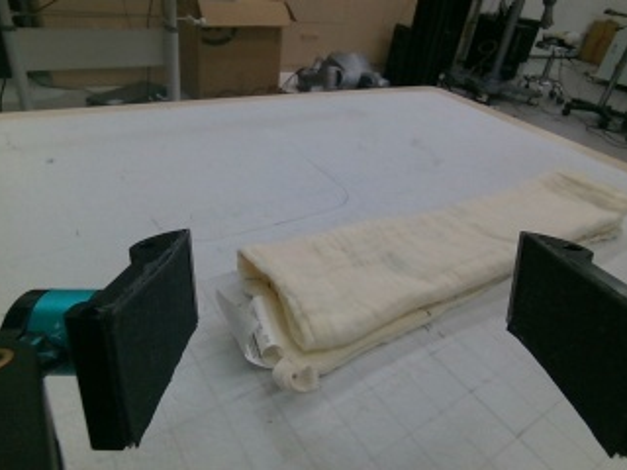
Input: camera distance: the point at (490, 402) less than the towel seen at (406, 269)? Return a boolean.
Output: True
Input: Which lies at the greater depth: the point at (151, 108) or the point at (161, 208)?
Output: The point at (151, 108).
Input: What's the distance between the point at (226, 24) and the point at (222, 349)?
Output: 2351 mm.
